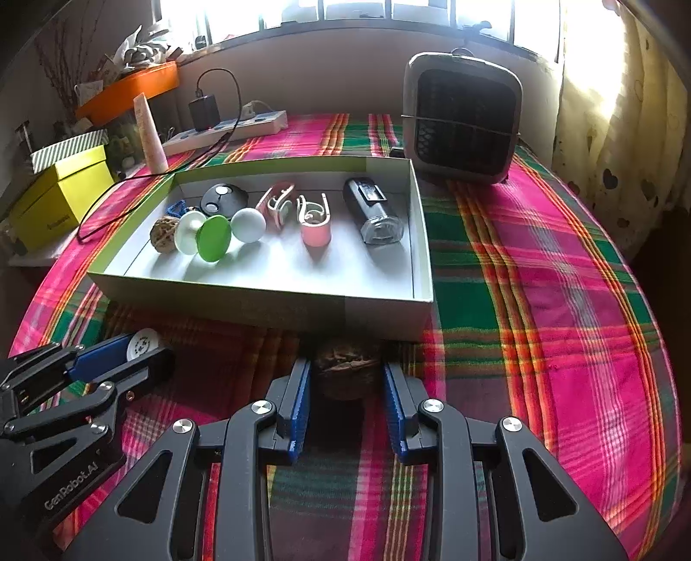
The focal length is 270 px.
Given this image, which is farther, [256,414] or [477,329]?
[477,329]

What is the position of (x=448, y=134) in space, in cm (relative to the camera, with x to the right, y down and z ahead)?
(9.9, -14.5, 20.5)

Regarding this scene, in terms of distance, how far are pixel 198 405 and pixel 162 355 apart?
3.2 centimetres

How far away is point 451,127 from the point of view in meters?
0.199

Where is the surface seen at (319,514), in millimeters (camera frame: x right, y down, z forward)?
(-10, 96, 83)

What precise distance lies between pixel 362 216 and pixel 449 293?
7.7 cm

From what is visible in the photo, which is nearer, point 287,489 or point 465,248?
point 287,489

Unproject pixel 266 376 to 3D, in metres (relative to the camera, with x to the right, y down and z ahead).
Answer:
(-0.039, 0.044, 0.126)

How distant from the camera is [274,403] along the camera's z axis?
0.081m

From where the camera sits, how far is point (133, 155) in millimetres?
408

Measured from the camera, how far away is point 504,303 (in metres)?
0.146

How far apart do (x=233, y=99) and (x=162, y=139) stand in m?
0.199

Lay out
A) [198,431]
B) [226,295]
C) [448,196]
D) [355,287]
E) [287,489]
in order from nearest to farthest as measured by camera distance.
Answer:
[198,431] < [287,489] < [226,295] < [355,287] < [448,196]

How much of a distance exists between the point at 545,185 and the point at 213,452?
414 mm

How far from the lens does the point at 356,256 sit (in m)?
0.174

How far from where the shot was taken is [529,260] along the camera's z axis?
16.8 cm

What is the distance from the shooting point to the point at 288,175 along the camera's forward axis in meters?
0.220

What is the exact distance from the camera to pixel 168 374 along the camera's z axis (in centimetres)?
11.9

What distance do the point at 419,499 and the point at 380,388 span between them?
59 millimetres

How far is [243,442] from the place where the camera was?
62mm

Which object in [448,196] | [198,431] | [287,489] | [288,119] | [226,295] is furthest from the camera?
[288,119]

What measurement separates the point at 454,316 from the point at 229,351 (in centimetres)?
12.9
